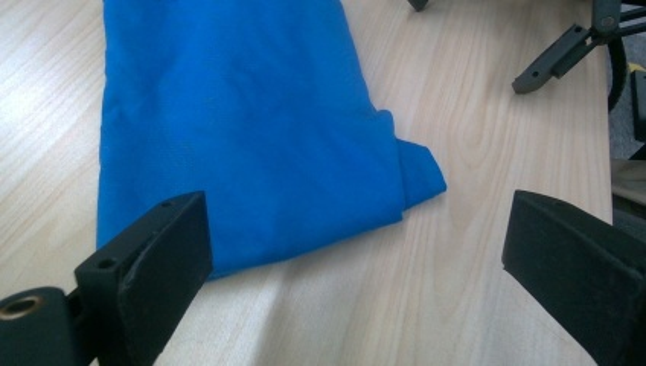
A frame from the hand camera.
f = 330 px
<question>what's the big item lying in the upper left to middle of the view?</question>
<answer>a folded cloth</answer>
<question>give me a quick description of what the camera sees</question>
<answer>A folded blue cloth lies on a light wood-grain surface, with two dark gripper fingers at the lower edges and part of some black hardware at the top right.</answer>
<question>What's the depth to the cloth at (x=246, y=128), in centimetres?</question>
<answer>16.5</answer>
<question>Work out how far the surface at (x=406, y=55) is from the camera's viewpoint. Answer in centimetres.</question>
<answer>21.8</answer>
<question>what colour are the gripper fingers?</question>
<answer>black</answer>
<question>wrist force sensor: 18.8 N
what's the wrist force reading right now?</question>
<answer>The wrist force sensor reads 18.8 N.</answer>
